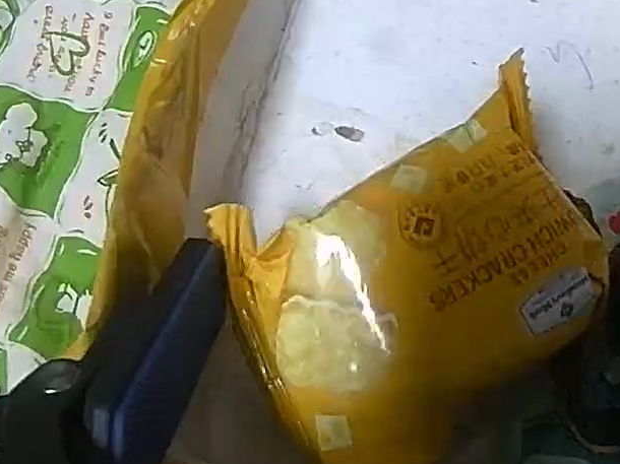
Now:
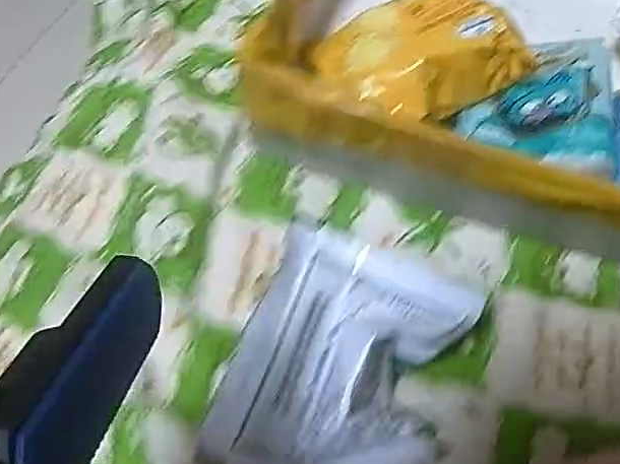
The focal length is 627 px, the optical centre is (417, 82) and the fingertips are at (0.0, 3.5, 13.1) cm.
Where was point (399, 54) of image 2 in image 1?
[386, 355]
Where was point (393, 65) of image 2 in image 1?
[376, 390]
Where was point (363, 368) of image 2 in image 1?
out of view
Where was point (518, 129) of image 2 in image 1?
[596, 433]
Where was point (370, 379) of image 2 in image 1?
out of view
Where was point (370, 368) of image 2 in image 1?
out of view
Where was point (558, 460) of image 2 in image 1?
out of view
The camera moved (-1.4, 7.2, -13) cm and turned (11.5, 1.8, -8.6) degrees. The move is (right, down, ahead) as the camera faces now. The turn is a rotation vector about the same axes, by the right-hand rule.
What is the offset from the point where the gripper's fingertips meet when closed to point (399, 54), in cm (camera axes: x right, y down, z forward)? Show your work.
Match in image 1: (386, 355)
Lens distortion: noticeable, but triangulation still works here
Corrected for the turn = (386, 355) rotated by (-11.5, -1.8, 8.6) degrees = (306, 512)
Shift in y = 512 - 54 = 458 px
Pixels from centre = 512 - 82 = 430 px
Depth = (focal length * move down - pixels from centre * move ahead) / shift = (627 * 7.2 - 430 * (-13)) / 458 = (4514.4 - (-5590)) / 458 = 10104.4 / 458 = 22.1 cm
Right of the camera = (x - centre x) * depth / focal length = (399 - 417) * 22.1 / 627 = -0.6 cm
Down from the camera = (y - centre y) * depth / focal length = (54 - 82) * 22.1 / 627 = -1.0 cm
From the fingertips = (right, down, depth) - fingertips = (-0.6, -1.0, 22.1) - (0.0, 3.5, 13.1) = (-0.6, -4.5, 9.0) cm
Between the fingers? no
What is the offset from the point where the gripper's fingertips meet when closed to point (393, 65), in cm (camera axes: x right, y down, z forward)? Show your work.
Match in image 1: (376, 390)
Lens distortion: noticeable, but triangulation still works here
Corrected for the turn = (376, 390) rotated by (-11.5, -1.8, 8.6) degrees = (287, 554)
Shift in y = 554 - 65 = 489 px
Pixels from centre = 554 - 82 = 472 px
Depth = (focal length * move down - pixels from centre * move ahead) / shift = (627 * 7.2 - 472 * (-13)) / 489 = (4514.4 - (-6136)) / 489 = 10650.4 / 489 = 21.8 cm
Right of the camera = (x - centre x) * depth / focal length = (393 - 417) * 21.8 / 627 = -0.8 cm
Down from the camera = (y - centre y) * depth / focal length = (65 - 82) * 21.8 / 627 = -0.6 cm
From the fingertips = (right, down, depth) - fingertips = (-0.8, -0.6, 21.8) - (0.0, 3.5, 13.1) = (-0.8, -4.1, 8.7) cm
Between the fingers? no
